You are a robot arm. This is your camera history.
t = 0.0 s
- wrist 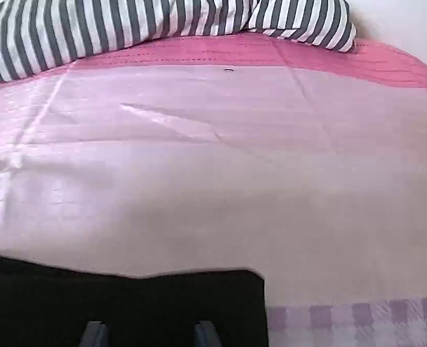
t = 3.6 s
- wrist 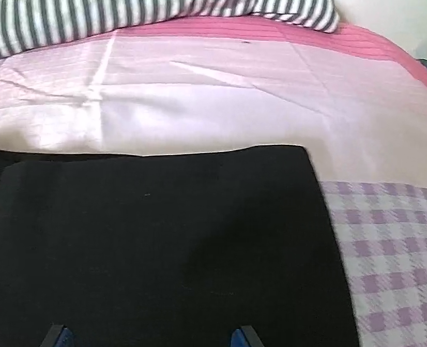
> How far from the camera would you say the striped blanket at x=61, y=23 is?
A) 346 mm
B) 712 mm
A) 346 mm
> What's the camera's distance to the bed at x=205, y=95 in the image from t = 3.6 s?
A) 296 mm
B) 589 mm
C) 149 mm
A) 296 mm
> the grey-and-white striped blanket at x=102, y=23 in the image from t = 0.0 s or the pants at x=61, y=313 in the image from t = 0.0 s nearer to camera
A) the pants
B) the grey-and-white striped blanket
A) the pants
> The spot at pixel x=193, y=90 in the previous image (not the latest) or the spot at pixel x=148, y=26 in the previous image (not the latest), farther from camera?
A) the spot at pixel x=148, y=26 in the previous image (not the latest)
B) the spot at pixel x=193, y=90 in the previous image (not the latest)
A) the spot at pixel x=148, y=26 in the previous image (not the latest)
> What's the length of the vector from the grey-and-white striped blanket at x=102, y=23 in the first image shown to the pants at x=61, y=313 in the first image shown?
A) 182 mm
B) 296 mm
B) 296 mm
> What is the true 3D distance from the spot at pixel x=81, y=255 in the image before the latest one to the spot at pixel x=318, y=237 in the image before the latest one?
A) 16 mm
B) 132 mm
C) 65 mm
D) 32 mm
B) 132 mm
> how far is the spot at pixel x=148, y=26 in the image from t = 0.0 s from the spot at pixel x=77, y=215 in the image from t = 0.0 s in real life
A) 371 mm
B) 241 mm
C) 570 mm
B) 241 mm
